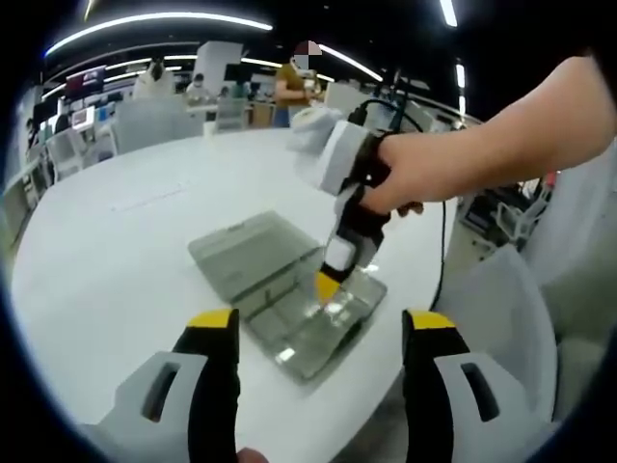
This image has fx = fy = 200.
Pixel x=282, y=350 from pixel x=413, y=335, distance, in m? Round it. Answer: 0.17 m
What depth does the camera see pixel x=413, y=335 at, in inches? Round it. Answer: 3 in
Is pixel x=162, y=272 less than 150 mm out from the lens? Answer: No
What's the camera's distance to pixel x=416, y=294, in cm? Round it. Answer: 31 cm
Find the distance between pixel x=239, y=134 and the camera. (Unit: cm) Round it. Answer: 101 cm
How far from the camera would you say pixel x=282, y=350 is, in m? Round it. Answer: 0.20 m
